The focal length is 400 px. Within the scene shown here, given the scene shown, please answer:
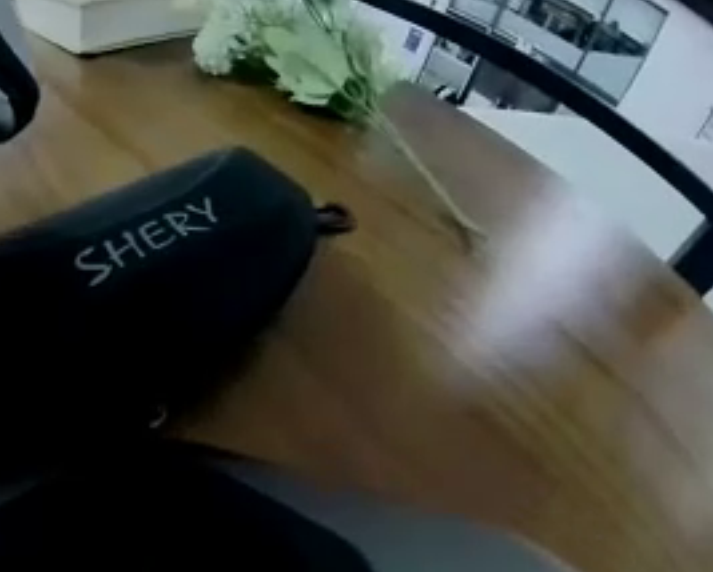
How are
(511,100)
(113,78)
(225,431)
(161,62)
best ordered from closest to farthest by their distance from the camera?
(225,431) < (113,78) < (161,62) < (511,100)

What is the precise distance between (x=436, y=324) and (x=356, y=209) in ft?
0.254

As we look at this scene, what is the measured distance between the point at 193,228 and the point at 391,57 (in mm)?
289

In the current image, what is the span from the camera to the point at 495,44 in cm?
51.9

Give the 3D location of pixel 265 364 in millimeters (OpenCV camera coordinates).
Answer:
(-32, 29, 149)

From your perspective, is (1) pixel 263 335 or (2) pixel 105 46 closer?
(1) pixel 263 335

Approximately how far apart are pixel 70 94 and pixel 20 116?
7.55 inches

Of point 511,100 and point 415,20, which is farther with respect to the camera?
point 511,100

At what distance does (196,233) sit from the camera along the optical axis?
110 mm

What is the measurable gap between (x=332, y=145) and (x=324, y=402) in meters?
0.186

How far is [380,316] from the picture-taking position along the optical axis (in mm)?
189

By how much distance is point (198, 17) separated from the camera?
0.334 metres

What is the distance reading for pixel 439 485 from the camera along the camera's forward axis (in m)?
0.150

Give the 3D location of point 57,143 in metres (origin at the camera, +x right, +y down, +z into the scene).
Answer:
(-0.161, -0.082, 0.175)

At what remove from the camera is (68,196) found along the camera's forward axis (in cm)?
15.4

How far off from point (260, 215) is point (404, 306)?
95mm

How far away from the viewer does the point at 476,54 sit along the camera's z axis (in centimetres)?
53.7

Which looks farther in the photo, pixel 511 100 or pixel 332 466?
pixel 511 100

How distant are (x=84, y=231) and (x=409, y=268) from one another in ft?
0.532

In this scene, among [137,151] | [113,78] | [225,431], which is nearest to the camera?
[225,431]

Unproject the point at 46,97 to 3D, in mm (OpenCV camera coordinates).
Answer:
(-198, -131, 199)

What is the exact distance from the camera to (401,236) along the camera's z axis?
0.235 m

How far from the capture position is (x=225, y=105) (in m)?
0.265
